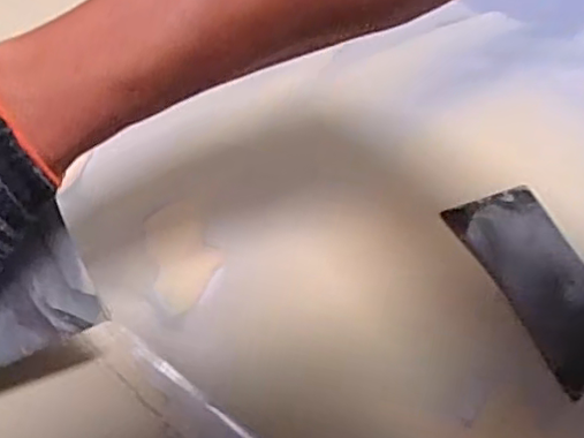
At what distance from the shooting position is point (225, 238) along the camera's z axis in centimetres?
42.6

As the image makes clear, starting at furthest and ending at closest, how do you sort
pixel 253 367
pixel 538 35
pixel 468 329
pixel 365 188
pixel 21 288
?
pixel 538 35, pixel 365 188, pixel 468 329, pixel 253 367, pixel 21 288

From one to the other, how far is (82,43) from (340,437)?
0.24 m

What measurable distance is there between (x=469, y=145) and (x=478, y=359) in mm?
168

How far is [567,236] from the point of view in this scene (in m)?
0.48

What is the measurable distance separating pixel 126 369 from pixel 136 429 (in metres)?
0.03

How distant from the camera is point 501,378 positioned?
0.41m

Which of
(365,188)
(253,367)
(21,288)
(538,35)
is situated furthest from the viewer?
(538,35)

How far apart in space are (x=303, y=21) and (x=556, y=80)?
0.35 meters

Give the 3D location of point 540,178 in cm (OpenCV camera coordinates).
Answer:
(16.1, -2.6, 50.9)

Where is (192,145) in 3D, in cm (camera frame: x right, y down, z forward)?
(-6.8, -4.8, 45.8)

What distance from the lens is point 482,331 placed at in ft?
1.41

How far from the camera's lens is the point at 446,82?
1.837 ft

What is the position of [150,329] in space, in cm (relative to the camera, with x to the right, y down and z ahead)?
(-8.2, 6.3, 38.4)

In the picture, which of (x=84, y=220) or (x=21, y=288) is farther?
(x=84, y=220)

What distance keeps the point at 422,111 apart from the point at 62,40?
1.048ft

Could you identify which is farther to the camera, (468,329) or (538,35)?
(538,35)

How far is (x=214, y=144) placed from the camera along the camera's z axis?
0.46 m

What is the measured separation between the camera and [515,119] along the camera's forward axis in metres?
0.55

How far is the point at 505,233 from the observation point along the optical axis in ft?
1.56

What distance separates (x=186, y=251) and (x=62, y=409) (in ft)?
0.40

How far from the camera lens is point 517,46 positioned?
60.1 centimetres

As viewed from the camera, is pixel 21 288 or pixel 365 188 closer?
pixel 21 288
